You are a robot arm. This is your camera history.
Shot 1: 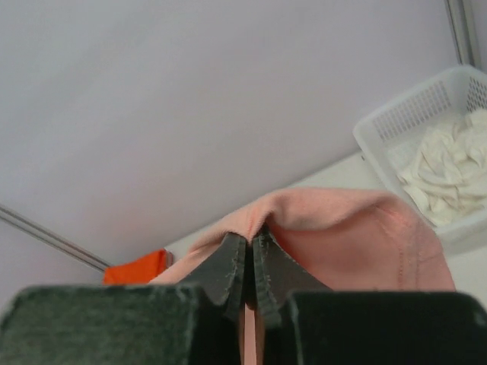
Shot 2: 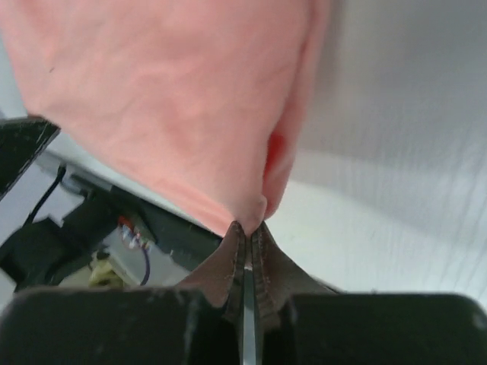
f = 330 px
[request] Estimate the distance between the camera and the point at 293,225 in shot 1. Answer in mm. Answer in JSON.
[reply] {"estimate_mm": 138}
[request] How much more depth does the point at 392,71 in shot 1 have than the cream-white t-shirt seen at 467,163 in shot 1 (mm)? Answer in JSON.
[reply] {"estimate_mm": 114}
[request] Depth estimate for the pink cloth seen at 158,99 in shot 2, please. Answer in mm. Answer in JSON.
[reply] {"estimate_mm": 169}
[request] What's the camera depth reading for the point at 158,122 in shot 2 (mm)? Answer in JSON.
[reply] {"estimate_mm": 177}
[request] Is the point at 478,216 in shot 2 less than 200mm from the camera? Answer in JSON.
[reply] {"estimate": true}
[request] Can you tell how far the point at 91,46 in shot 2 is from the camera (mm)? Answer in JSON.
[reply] {"estimate_mm": 181}
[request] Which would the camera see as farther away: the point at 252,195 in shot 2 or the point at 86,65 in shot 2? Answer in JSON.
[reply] {"estimate": "point at 86,65 in shot 2"}
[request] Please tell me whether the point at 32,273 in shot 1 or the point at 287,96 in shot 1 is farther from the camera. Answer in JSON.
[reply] {"estimate": "point at 32,273 in shot 1"}
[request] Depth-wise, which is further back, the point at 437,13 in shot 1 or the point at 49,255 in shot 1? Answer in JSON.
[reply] {"estimate": "point at 49,255 in shot 1"}
